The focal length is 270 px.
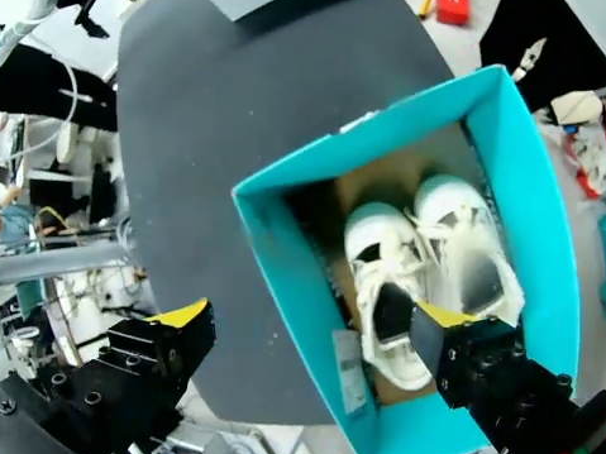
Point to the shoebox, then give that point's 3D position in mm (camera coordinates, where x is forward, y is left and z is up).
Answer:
[289, 280], at (277, 15, -56)

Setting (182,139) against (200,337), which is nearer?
(200,337)

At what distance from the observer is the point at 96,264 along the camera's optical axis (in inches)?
39.18

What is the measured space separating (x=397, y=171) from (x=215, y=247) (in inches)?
12.57

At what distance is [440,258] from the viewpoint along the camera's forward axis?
10.91 inches

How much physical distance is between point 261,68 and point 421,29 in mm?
277

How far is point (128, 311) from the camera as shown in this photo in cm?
103.3

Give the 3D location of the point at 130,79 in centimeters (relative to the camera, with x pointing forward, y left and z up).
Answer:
(51.0, 45.4, 37.4)

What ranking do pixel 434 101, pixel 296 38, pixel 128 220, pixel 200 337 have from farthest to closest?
pixel 128 220
pixel 296 38
pixel 434 101
pixel 200 337

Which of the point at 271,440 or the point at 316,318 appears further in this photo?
the point at 271,440

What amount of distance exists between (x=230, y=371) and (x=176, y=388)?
18.60 inches

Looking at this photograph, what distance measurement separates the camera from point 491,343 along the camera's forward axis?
0.063 meters

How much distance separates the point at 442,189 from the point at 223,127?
1.171 feet

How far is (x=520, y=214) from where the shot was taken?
0.740 feet

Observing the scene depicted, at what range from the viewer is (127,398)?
0.161ft

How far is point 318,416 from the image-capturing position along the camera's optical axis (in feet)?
1.374

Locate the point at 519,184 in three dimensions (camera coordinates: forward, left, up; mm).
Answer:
(210, -226, 42)

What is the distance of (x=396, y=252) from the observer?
0.282 meters
